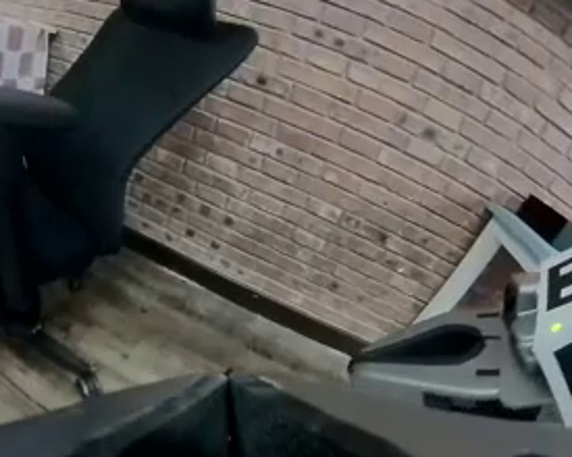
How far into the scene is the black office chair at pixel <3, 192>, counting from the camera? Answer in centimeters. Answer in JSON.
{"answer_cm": 27.0}
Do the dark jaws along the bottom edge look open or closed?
They look closed.
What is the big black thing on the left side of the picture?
It is a black office chair.
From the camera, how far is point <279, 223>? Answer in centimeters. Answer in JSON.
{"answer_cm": 104.1}
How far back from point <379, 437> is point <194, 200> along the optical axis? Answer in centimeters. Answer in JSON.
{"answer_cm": 98.6}
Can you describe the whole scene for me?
The view is tilted and shows a room with a brick wall meeting a wood-look floor along a dark baseboard. A black office chair stands at the left, and a grey mechanical part with a white panel is at the lower right, near a pale frame leaning by the wall. Dark gripper jaws run along the bottom edge.
